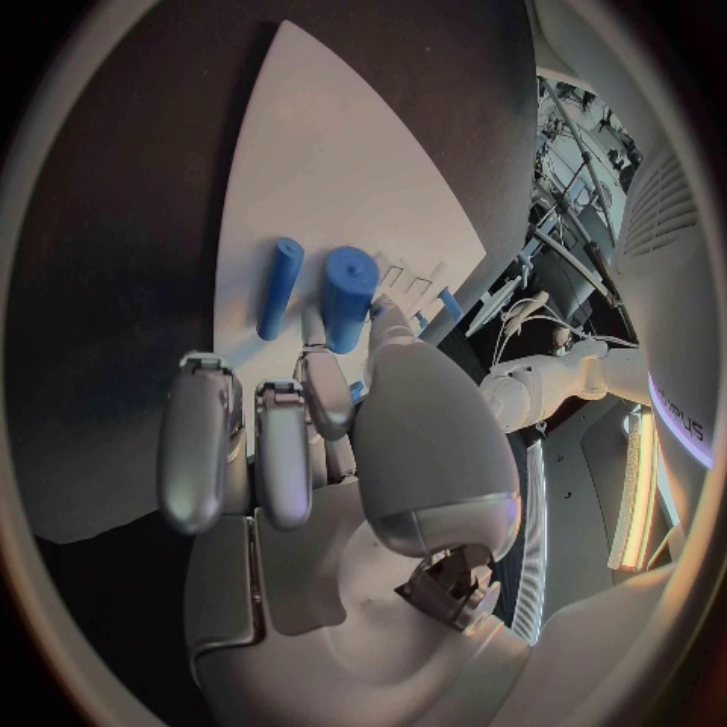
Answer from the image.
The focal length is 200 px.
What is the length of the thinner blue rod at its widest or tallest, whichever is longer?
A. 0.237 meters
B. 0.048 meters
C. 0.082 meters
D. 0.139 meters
B
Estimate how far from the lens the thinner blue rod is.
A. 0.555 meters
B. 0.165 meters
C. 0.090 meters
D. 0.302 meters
C
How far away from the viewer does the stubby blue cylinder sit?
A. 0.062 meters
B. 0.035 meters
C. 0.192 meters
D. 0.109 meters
D
